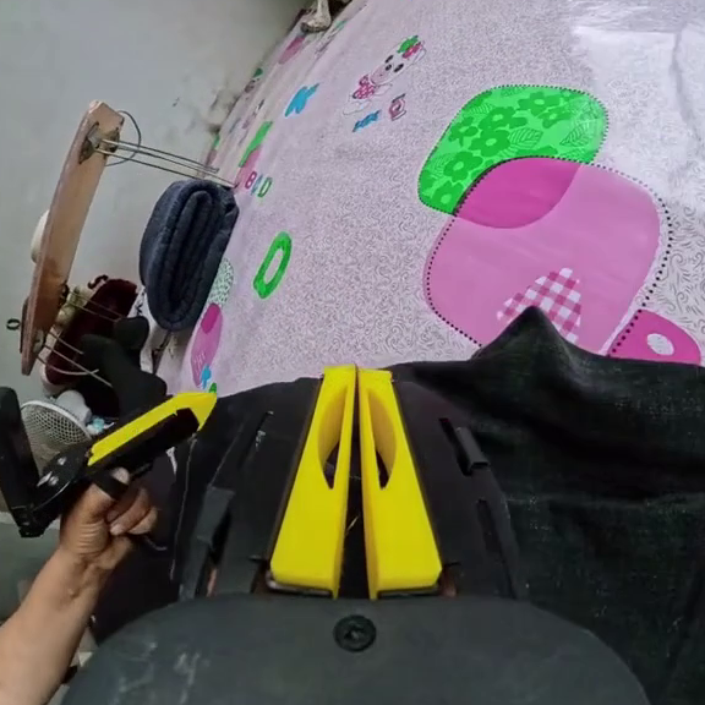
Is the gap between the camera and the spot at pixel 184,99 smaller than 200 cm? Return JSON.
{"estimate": true}

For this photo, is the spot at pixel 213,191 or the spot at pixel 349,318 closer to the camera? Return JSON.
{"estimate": "spot at pixel 349,318"}

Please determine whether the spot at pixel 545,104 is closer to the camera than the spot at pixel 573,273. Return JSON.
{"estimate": false}

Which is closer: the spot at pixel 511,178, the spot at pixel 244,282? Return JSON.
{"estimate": "spot at pixel 511,178"}

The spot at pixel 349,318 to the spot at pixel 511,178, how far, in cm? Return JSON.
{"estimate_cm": 14.7}

